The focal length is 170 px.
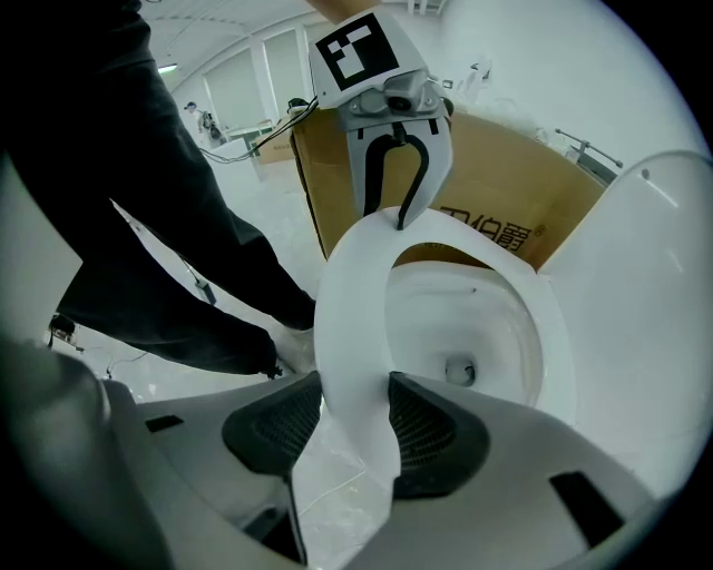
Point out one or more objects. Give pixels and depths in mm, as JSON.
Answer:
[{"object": "seat", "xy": [350, 324], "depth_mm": 119}]

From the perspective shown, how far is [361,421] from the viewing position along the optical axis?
0.317 ft

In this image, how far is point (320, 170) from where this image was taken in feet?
0.979

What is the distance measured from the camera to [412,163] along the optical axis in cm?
25.1

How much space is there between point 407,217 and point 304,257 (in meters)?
0.826

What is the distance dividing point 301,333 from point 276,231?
0.783 metres

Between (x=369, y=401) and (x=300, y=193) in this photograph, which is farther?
(x=300, y=193)

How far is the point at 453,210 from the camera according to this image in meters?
0.310

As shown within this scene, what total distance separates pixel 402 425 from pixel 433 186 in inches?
7.45

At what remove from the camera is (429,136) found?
0.112 meters

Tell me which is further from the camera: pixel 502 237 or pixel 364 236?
pixel 502 237

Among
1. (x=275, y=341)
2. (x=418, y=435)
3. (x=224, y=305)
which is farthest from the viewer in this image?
(x=224, y=305)

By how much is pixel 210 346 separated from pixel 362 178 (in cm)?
44.1

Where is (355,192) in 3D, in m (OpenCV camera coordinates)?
(-0.001, -0.106, 0.178)

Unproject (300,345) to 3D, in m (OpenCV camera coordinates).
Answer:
(-0.229, 0.246, 0.641)

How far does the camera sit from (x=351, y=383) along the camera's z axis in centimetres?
10.4

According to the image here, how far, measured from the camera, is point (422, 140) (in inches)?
4.59

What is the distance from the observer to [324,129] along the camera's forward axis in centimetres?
23.0
